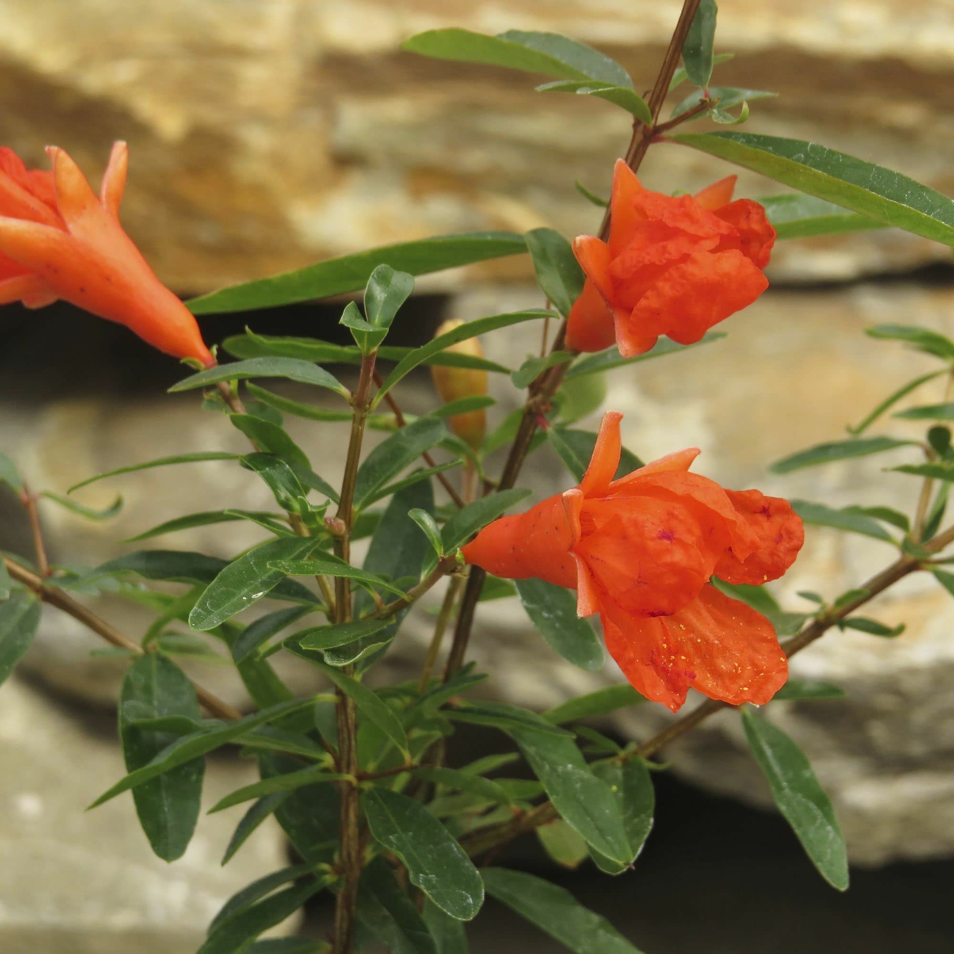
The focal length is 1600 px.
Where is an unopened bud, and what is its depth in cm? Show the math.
Location: (462, 386)
Endpoints: (451, 318), (475, 449)
Size in pixels = √((475 − 451)² + (449 − 318)²) = 133 px
Actual size ≈ 2.0 cm
Distance from the camera = focal length × actual size ÷ size in pixels = 1600 × 2.0 ÷ 133 = 24.1 cm
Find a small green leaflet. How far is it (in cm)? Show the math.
Location: (799, 797)
Endpoints: (746, 706), (847, 885)
Size in pixels = √((847 − 746)² + (885 − 706)²) = 206 px
Actual size ≈ 3.1 cm
Distance from the camera = focal length × actual size ÷ size in pixels = 1600 × 3.1 ÷ 206 = 24.1 cm
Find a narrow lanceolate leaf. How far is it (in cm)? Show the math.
Location: (359, 269)
Endpoints: (191, 306), (520, 237)
Size in pixels = √((520 − 191)² + (306 − 237)²) = 336 px
Actual size ≈ 4.6 cm
Distance from the camera = focal length × actual size ÷ size in pixels = 1600 × 4.6 ÷ 336 = 21.9 cm
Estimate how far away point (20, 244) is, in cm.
20.3
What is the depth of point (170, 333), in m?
0.210
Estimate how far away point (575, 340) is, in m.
0.209
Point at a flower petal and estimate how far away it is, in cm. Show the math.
Location: (701, 651)
Endpoints: (607, 648), (787, 661)
Size in pixels = √((787 − 607)² + (661 − 648)²) = 180 px
Actual size ≈ 2.1 cm
Distance from the camera = focal length × actual size ÷ size in pixels = 1600 × 2.1 ÷ 180 = 18.7 cm
